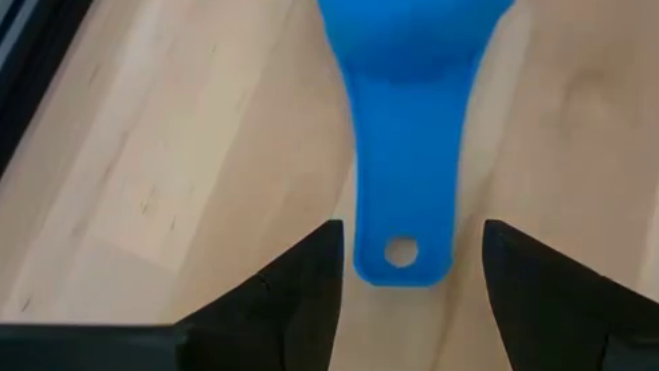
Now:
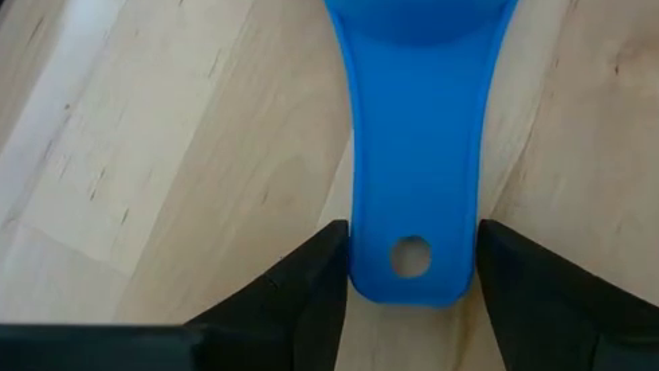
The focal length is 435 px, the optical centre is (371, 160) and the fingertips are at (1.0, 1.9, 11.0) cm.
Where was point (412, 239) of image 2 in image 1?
[404, 235]
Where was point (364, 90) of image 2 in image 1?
[363, 120]
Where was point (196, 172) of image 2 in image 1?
[229, 188]
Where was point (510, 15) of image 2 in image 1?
[482, 54]
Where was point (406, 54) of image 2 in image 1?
[397, 90]
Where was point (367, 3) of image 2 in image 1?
[365, 46]
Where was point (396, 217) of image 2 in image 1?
[392, 219]
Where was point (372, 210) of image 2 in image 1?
[372, 214]
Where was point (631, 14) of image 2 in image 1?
[578, 53]
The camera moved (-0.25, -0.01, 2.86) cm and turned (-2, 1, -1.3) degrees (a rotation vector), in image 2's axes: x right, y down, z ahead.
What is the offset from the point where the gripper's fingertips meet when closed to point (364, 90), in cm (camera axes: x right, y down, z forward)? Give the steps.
In image 1: (363, 120)
Lens distortion: small, but the point shifts too little to triangulate reliably
Estimated depth ≈ 11.2 cm
Right of the camera = (x - centre x) · depth / focal length = (364 - 371) · 11.2 / 435 = -0.2 cm
Down from the camera = (y - centre y) · depth / focal length = (90 - 160) · 11.2 / 435 = -1.8 cm
Offset = (right, down, depth) - fingertips = (-0.2, -1.8, 11.2) - (1.0, 1.9, 11.0) = (-1.2, -3.7, 0.2) cm
Would the fingertips close on that exact spot? no
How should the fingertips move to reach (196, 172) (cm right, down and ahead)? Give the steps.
In image 1: (229, 188)
Lens distortion: small
Without the rotation = (229, 188) rotated by (2, -1, 1.3) degrees = (220, 170)
Parallax in x = 220 - 196 = 24 px
Pixels from centre = 220 - 371 = -151 px
Depth = (focal length · move right - pixels from centre · move ahead) / parallax = (435 · (-0.25) - (-151) · 2.86) / 24 = (-108.75 - (-431.86)) / 24 = 323.11 / 24 = 13.5 cm
Right of the camera = (x - centre x) · depth / focal length = (196 - 371) · 13.5 / 435 = -5.4 cm
Down from the camera = (y - centre y) · depth / focal length = (172 - 160) · 13.5 / 435 = 0.4 cm
Offset = (right, down, depth) - fingertips = (-5.4, 0.4, 13.5) - (1.0, 1.9, 11.0) = (-6.4, -1.5, 2.5) cm
Would the fingertips close on that exact spot? no
